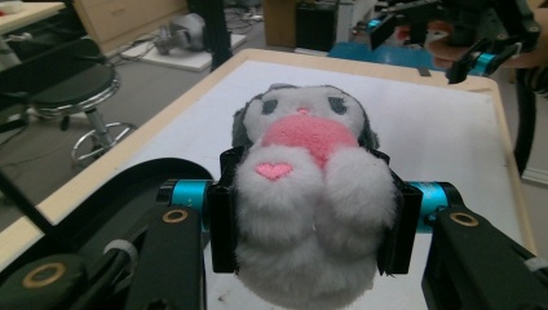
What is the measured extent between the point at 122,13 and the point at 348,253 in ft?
10.13

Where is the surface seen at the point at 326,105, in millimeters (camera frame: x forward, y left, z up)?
(91, -17, 16)

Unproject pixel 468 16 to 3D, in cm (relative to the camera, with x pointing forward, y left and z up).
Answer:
(26.7, -18.7, 13.3)

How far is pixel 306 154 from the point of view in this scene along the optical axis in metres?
0.07

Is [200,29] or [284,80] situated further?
[200,29]

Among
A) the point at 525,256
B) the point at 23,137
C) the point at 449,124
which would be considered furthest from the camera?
the point at 23,137

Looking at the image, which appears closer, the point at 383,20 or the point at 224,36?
the point at 383,20

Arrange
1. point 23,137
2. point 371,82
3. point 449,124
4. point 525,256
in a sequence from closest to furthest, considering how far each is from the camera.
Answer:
point 525,256 < point 449,124 < point 371,82 < point 23,137

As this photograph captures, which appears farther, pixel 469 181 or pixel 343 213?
pixel 469 181

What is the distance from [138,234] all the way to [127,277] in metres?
0.01

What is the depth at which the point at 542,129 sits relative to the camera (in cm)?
144.1

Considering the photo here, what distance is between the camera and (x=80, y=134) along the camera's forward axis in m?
1.60

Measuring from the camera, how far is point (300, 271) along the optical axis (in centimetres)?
6.8

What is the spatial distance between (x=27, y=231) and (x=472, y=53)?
0.52m

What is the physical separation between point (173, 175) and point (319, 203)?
35.0 centimetres

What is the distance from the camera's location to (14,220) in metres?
1.17

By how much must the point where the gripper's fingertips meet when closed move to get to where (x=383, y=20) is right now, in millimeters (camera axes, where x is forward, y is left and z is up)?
(181, -105, 150)

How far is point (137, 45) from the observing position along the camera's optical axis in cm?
252.6

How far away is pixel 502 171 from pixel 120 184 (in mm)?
498

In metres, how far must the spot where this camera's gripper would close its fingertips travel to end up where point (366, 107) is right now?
0.41

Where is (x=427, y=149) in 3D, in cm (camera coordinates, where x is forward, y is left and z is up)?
(40.2, -22.0, 0.8)

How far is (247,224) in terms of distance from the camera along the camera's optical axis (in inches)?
2.78

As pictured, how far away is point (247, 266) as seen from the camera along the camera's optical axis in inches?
2.86

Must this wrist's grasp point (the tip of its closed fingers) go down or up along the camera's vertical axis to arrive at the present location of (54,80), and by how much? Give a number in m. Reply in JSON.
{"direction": "up", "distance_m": 0.071}

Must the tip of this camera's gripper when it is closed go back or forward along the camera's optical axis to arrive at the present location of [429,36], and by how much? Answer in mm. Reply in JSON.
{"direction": "forward", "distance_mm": 203}

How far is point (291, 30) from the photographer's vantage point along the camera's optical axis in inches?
87.42

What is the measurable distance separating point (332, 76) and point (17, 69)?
1.620 ft
